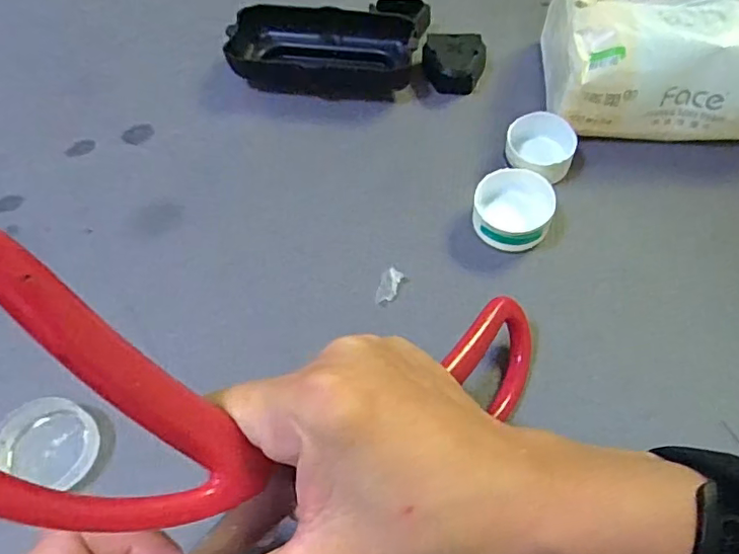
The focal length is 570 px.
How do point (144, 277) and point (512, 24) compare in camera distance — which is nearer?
point (144, 277)

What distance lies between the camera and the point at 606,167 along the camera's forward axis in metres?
0.320

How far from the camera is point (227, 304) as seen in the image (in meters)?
0.296

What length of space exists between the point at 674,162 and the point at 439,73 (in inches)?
5.96

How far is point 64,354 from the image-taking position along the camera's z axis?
5.55 inches

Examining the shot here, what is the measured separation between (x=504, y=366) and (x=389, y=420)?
122 mm

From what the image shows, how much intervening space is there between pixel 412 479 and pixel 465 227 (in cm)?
18.0

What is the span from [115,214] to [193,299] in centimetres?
7.6

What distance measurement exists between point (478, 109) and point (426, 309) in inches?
5.50

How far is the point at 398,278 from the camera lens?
0.962 feet

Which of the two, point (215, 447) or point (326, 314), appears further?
point (326, 314)

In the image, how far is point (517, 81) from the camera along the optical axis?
0.361 m

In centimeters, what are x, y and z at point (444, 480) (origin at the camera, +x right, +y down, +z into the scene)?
(2.1, 5.6, 15.3)

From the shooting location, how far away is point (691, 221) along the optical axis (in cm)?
30.0

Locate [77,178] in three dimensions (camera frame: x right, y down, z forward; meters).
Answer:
(-0.163, -0.055, 0.352)

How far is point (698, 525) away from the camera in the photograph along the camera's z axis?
15.5cm

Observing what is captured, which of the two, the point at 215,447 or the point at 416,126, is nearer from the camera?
the point at 215,447

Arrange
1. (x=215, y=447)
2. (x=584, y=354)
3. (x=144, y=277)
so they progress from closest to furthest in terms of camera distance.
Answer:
1. (x=215, y=447)
2. (x=584, y=354)
3. (x=144, y=277)

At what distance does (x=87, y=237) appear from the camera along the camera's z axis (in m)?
0.329

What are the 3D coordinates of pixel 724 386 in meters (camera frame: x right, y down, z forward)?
(0.167, 0.051, 0.249)

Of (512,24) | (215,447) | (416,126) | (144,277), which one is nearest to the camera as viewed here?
(215,447)

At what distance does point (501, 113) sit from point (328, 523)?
10.55 inches

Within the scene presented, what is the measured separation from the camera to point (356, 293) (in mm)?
294
